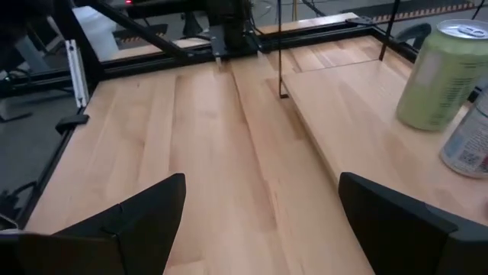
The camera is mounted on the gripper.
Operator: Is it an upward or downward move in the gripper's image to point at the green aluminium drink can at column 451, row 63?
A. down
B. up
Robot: B
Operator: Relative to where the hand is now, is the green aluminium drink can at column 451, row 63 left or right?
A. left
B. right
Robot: B
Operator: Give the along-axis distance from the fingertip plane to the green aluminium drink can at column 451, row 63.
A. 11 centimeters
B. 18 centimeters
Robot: B
